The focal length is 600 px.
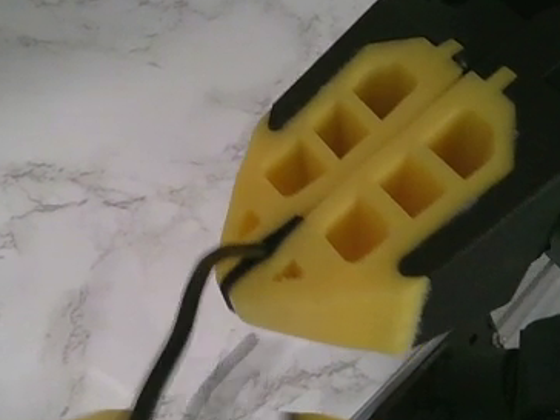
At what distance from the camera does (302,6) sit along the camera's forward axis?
0.526 m

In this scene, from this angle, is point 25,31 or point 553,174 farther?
point 25,31

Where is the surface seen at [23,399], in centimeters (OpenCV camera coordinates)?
(-12.9, 9.5, 28.3)

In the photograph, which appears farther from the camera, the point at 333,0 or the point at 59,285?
the point at 333,0

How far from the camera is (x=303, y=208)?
119mm

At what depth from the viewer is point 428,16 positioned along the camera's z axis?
126 mm

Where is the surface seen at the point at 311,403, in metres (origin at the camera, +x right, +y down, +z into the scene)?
(0.022, 0.136, 0.417)

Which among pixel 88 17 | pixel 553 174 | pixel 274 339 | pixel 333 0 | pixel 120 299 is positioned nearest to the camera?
pixel 553 174

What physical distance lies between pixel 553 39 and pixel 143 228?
280 mm

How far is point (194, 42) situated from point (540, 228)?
35.2 centimetres

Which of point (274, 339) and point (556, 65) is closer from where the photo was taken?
point (556, 65)

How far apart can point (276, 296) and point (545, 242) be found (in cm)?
5.4

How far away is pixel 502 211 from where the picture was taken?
0.105 metres

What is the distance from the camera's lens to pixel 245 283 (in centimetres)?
11.8

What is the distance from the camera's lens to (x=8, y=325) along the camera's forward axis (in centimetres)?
28.8

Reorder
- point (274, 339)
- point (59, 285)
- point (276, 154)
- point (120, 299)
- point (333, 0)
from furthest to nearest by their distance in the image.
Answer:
point (333, 0) > point (274, 339) > point (120, 299) > point (59, 285) > point (276, 154)

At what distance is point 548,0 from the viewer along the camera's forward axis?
0.125 metres

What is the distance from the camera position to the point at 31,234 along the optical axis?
309 millimetres

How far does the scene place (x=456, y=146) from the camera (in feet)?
0.387

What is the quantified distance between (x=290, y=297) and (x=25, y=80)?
0.276 meters

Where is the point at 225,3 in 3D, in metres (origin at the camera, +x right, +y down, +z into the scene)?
(-0.042, -0.154, 0.461)

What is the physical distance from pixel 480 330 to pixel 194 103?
1.133ft

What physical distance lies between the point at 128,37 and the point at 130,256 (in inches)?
5.71
